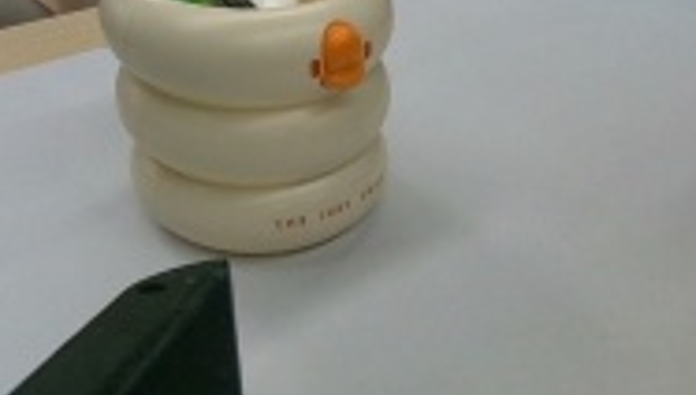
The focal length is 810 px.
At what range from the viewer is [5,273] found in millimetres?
318

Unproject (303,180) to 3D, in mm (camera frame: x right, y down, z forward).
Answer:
(-15, -6, 302)

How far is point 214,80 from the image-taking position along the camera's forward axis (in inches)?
10.84

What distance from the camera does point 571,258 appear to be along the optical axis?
32.5 cm

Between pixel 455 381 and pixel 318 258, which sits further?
pixel 318 258

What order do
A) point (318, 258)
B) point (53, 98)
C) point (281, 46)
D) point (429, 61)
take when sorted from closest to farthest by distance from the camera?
point (281, 46) < point (318, 258) < point (53, 98) < point (429, 61)

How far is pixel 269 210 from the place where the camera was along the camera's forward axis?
305mm

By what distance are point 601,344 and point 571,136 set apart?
0.149 meters

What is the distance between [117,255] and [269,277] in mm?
59

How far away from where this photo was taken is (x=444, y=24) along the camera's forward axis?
512 mm

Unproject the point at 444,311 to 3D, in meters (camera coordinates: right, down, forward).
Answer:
(0.037, 0.043, 0.300)

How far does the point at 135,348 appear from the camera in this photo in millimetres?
81

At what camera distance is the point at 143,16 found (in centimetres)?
27.9

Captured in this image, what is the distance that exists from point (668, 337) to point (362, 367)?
0.115 meters

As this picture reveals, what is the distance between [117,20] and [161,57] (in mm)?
22

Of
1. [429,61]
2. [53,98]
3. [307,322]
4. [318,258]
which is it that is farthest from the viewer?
[429,61]

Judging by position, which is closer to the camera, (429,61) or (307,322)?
(307,322)

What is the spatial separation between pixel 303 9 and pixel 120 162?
142 mm

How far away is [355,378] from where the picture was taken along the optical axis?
10.77 inches

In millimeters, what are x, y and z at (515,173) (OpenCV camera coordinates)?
(79, -11, 376)

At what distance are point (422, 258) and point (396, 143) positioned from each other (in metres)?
0.088

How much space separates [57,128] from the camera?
1.314 ft

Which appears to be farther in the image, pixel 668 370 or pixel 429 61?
pixel 429 61
